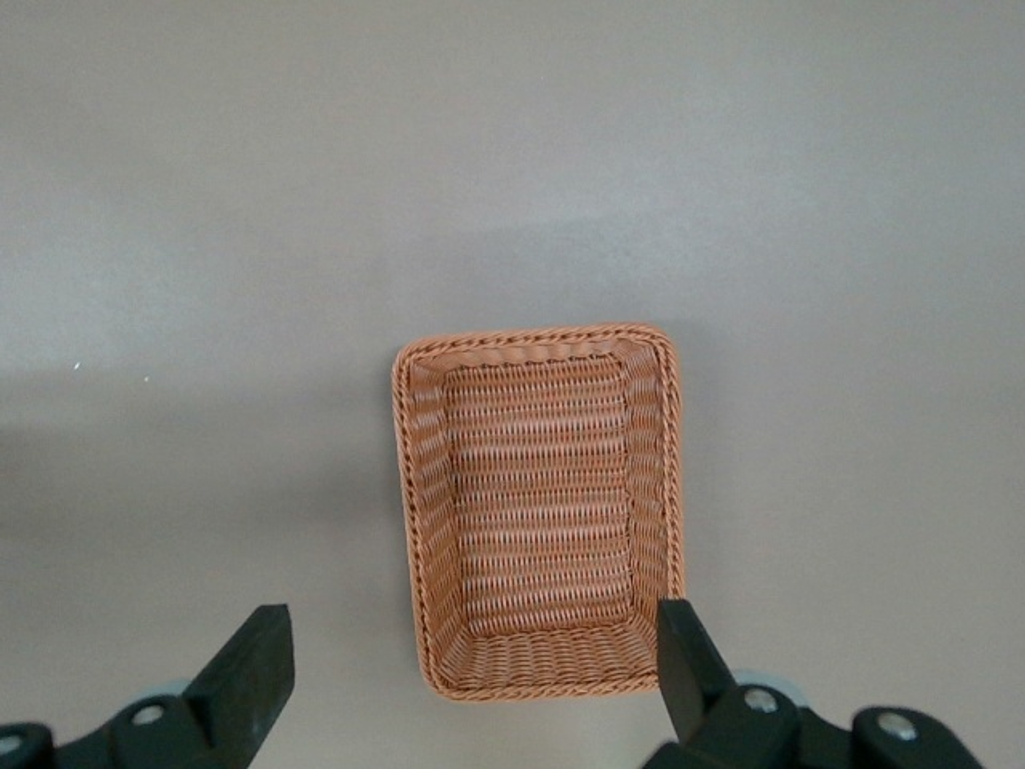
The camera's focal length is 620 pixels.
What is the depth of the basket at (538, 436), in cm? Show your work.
True span ≈ 33.7 cm
Edges: (532, 331), (558, 695)
Span in the image = sqrt((558 - 532)^2 + (695 - 331)^2) = 365 px
Distance from the camera = focal length * true span / span in the image = 620 * 33.7 / 365 = 57.2 cm
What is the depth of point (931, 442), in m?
0.59
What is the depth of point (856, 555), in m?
0.61
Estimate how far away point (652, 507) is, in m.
0.57
